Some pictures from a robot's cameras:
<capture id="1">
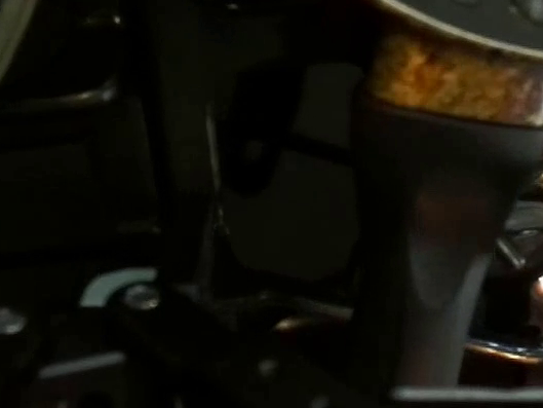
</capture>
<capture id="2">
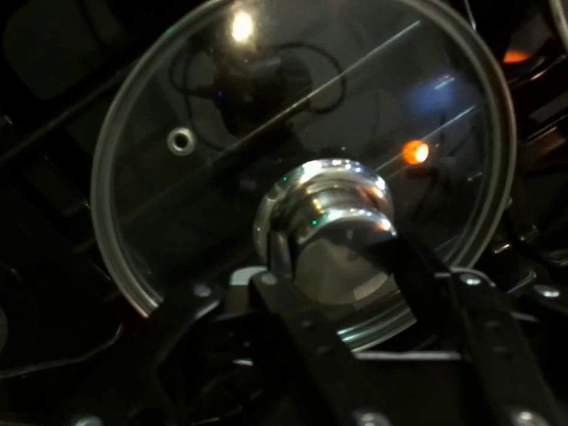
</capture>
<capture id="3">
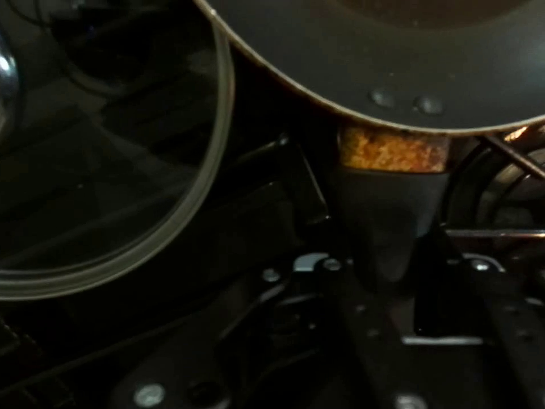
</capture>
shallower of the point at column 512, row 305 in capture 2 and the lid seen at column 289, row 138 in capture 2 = The point at column 512, row 305 in capture 2
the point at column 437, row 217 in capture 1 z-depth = 149 millimetres
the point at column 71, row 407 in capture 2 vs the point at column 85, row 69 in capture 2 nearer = The point at column 71, row 407 in capture 2
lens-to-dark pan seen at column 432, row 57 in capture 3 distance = 148 millimetres
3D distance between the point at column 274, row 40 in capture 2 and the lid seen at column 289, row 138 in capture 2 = 43 millimetres
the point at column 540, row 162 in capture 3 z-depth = 215 millimetres
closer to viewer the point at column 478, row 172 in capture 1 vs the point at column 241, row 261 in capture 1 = The point at column 478, row 172 in capture 1
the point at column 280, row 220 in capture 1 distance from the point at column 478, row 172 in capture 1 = 96 millimetres
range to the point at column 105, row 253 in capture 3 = 192 millimetres
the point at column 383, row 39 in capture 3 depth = 149 millimetres
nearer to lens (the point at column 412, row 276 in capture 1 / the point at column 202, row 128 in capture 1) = The point at column 412, row 276 in capture 1
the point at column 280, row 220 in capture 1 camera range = 235 millimetres
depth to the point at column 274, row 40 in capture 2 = 172 millimetres
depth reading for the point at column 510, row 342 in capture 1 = 239 millimetres
